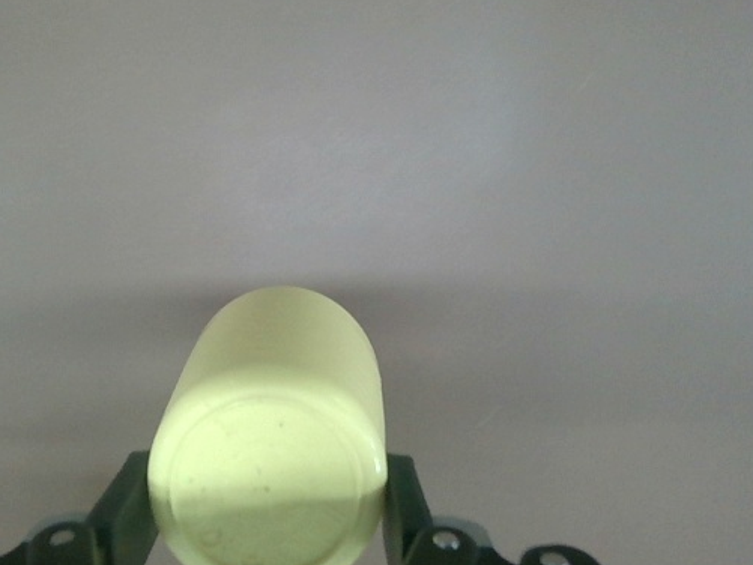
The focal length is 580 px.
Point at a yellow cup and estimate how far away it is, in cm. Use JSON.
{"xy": [268, 457], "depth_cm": 13.1}
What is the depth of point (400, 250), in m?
0.34
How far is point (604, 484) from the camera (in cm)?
34.4
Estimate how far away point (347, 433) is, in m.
0.13
